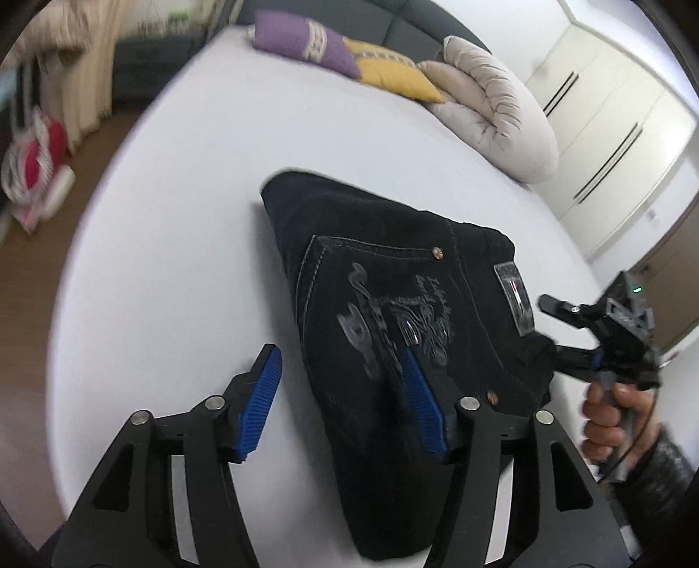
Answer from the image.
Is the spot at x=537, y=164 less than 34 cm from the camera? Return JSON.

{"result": false}

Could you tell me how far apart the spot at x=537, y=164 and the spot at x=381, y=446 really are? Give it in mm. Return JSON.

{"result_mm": 1155}

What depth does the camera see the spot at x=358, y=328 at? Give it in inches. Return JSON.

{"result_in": 5.0}

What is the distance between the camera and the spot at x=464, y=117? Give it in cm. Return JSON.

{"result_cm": 85.9}

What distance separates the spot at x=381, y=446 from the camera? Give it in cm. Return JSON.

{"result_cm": 10.1}

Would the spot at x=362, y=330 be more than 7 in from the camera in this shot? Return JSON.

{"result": false}

